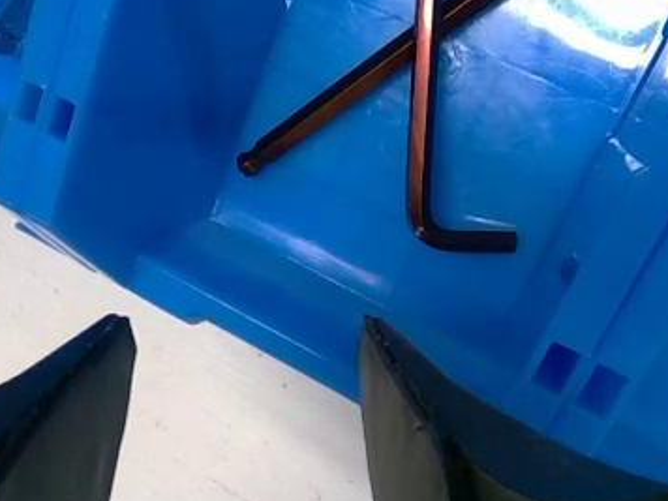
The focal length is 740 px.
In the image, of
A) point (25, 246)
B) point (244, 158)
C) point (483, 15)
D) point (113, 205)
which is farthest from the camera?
point (25, 246)

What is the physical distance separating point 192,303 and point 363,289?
71 mm

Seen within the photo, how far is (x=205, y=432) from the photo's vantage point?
0.333 metres

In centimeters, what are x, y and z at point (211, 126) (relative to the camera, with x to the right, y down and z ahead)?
(-4.5, -4.5, 26.6)

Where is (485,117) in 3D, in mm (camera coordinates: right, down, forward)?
(53, -47, 266)

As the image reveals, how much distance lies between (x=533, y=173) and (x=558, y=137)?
0.015 meters

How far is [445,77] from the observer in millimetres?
267

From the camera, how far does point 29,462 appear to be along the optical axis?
8.6cm

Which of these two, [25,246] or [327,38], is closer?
[327,38]

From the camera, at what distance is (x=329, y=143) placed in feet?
0.933

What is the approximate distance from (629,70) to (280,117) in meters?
0.125

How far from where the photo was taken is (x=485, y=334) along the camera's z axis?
0.281m

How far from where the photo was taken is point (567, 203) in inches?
10.31

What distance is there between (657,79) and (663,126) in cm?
10.1

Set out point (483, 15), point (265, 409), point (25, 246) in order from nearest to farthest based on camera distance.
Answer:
point (483, 15)
point (265, 409)
point (25, 246)

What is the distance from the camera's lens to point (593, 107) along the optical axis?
254 millimetres

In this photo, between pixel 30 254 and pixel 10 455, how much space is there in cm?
28.6

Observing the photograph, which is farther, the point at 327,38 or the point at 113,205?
the point at 327,38

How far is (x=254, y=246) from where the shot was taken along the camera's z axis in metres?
0.300

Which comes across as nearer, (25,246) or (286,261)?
(286,261)

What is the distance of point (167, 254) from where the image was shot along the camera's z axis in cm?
26.9

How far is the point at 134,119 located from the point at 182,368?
0.480 feet

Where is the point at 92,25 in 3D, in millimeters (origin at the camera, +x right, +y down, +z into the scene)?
(-63, -58, 186)
